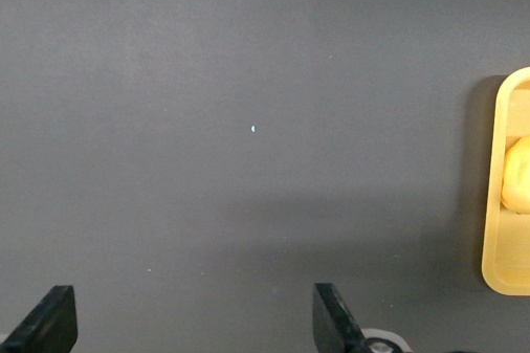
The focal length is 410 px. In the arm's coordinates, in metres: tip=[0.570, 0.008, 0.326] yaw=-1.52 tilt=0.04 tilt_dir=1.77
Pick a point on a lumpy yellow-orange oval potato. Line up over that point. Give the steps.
Lumpy yellow-orange oval potato: at (528, 160)
Where the gripper would land: (223, 182)
Offset right in the image ≈ 0.334 m
Offset up in the image ≈ 0.027 m
Image right, in the arm's axes = (cos(yaw), sin(yaw)) = (cos(-1.52), sin(-1.52)) = (0.051, -0.999)
Image up, in the arm's axes = (-sin(yaw), cos(yaw)) = (0.999, 0.051)
Move = offset right × image right + offset up × image up = 0.334 × (0.051, -0.999) + 0.027 × (0.999, 0.051) = (0.044, -0.332) m
New position = tip + move = (0.570, 0.008) + (0.044, -0.332) = (0.614, -0.324) m
Length of the move = √(0.044² + (-0.332)²) = 0.335 m
Lined up already (within 0.02 m)? 0.335 ≥ 0.02, so no
